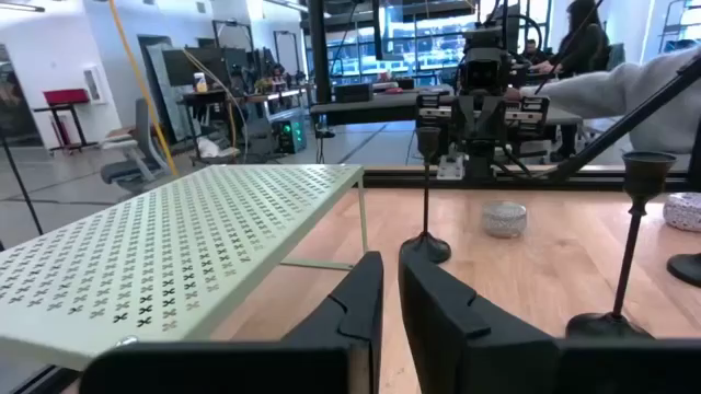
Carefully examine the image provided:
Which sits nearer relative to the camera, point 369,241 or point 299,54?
point 369,241

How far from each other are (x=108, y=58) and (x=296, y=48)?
2535mm

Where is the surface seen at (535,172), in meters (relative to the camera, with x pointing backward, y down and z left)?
(-0.714, -0.057, -0.368)

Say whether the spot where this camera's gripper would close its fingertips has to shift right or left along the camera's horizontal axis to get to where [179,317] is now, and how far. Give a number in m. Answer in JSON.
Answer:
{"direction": "left", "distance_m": 0.097}

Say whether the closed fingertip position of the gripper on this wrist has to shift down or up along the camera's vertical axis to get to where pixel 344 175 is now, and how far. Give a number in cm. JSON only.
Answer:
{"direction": "up", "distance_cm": 4.6}

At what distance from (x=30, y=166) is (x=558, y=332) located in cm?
688.8

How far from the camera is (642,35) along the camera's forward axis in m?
4.07

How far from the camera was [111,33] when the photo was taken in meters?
4.70

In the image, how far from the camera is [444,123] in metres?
0.52

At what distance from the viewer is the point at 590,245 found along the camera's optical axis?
0.47 meters

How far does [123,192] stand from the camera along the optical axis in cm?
367.7

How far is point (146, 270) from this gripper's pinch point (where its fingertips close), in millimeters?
183

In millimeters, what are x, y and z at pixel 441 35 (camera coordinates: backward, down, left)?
(-3722, -1743, -933)

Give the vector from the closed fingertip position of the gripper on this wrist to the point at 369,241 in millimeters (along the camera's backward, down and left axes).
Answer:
(-426, 42, -14)

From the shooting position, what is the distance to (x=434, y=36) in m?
3.73

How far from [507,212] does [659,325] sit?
8.41 inches

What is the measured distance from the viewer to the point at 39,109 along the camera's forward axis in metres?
4.87

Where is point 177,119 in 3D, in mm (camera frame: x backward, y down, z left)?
(-4527, -1037, 2254)

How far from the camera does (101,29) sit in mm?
4649

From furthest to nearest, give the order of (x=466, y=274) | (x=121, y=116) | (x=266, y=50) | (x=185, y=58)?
(x=121, y=116), (x=266, y=50), (x=185, y=58), (x=466, y=274)

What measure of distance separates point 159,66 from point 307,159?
210.2 centimetres

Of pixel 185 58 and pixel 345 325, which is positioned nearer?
pixel 345 325

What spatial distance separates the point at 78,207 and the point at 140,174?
93.0 cm

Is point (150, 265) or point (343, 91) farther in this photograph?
point (343, 91)

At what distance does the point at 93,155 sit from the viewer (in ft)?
16.97

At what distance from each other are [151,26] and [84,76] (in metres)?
1.30

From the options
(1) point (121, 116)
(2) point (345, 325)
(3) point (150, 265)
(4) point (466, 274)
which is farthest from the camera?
(1) point (121, 116)
